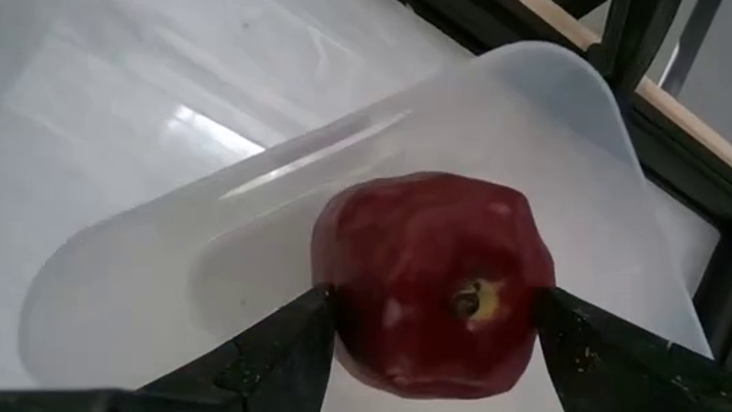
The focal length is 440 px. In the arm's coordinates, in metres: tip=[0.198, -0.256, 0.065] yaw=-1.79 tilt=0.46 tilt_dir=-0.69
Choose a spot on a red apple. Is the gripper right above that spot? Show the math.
Red apple: at (431, 284)
Where the gripper would land: (440, 303)
Offset right in the picture ≈ -0.005 m
Offset up in the picture ≈ 0.005 m
Picture right, in the arm's axes = (cos(yaw), sin(yaw)) = (cos(-1.79), sin(-1.79)) = (-0.217, -0.976)
Picture up, in the arm's axes = (-sin(yaw), cos(yaw)) = (0.976, -0.217)
Move = offset right * picture right + offset up * picture up = -0.005 * (-0.217, -0.976) + 0.005 * (0.976, -0.217) = (0.006, 0.004) m
New position = tip + move = (0.198, -0.256) + (0.006, 0.004) = (0.204, -0.252) m
Distance to move = sqrt(0.006^2 + 0.004^2) = 0.007 m
Lined up (within 0.02 m)? 0.007 < 0.02, so yes
